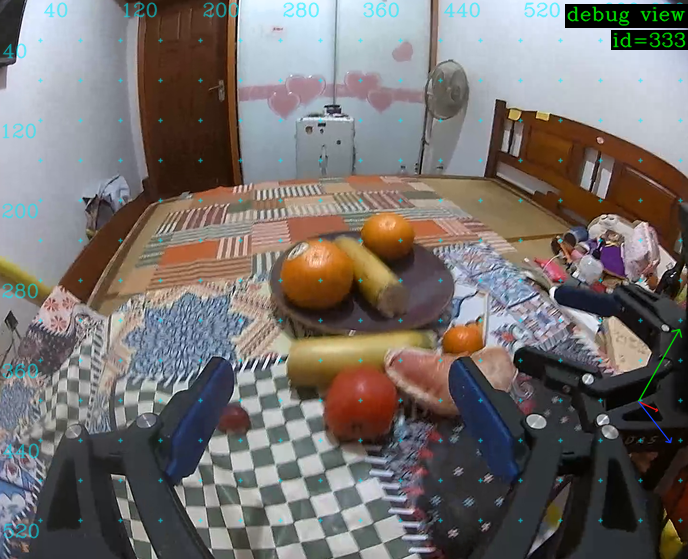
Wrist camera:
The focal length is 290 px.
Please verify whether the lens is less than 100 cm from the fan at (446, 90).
no
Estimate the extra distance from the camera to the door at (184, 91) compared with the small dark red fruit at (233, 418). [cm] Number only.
171.7
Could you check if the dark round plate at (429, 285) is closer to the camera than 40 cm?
yes
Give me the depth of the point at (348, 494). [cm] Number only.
14.5
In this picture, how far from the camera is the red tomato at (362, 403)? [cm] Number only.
16.2
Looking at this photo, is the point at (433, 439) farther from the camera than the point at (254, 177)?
no
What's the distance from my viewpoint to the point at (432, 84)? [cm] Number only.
143.5
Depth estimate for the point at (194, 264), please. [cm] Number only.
70.4
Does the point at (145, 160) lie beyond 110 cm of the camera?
yes
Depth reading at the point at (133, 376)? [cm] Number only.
19.8
